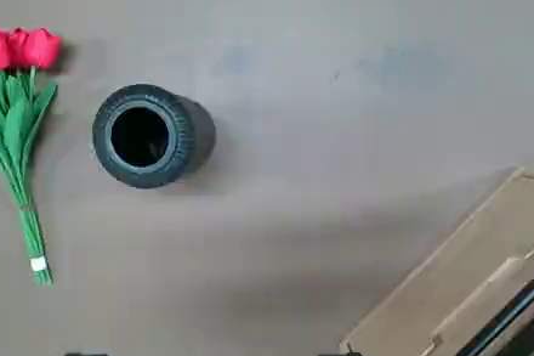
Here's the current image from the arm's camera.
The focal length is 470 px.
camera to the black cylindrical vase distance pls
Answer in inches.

19.9 inches.

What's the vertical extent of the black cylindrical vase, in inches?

7.8 inches.

